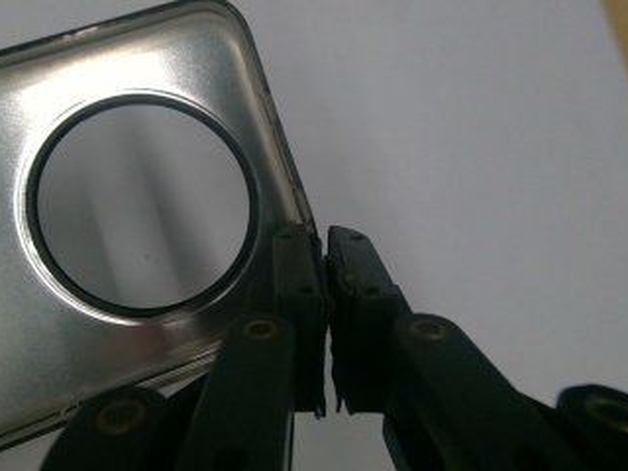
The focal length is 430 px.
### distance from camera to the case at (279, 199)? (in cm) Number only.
15.0

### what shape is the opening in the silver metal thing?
Round, a circle

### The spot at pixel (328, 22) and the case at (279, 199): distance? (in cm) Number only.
7.8

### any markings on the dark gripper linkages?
Yes, there are brass-coloured rings at the joints.

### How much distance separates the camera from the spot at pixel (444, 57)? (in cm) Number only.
19.3

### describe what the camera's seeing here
A black two-finger gripper is next to a shiny silver metal object with a round window, on a plain pale surface.

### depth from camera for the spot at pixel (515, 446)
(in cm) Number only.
4.7

